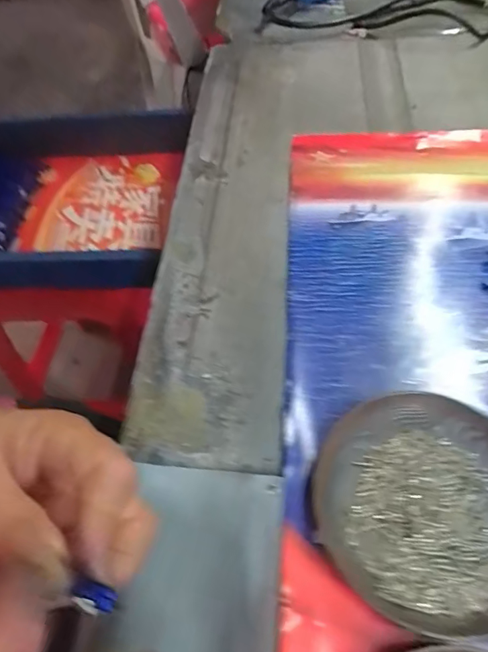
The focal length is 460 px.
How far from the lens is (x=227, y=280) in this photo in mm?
347

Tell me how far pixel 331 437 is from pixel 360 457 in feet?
0.07

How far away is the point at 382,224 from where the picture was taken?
0.37 meters

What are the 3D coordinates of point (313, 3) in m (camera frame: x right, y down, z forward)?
(0.090, -0.418, 0.605)

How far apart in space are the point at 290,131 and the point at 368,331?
23.7 cm

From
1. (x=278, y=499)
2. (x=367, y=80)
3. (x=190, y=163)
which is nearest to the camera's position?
(x=278, y=499)

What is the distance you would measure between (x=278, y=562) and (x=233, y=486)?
4.4cm

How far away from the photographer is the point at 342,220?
371 mm

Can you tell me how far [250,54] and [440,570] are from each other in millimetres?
553

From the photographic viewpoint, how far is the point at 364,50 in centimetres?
53.2

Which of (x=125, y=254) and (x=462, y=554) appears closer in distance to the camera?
(x=462, y=554)

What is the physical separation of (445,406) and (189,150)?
32.9 cm

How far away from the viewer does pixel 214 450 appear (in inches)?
10.59

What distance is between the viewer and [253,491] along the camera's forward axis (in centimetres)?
24.4

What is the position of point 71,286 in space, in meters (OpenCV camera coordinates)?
(-0.215, -0.049, 0.575)

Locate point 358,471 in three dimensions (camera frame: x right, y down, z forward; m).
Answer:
(0.063, 0.080, 0.248)

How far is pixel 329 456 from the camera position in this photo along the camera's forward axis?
25.6cm

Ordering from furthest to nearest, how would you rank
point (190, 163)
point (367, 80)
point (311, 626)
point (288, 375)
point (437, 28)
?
point (437, 28)
point (367, 80)
point (190, 163)
point (288, 375)
point (311, 626)

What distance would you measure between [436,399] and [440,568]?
89 mm

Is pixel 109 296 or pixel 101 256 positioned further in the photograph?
pixel 109 296

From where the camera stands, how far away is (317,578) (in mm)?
222

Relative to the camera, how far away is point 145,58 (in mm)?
1114

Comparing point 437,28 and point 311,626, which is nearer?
point 311,626
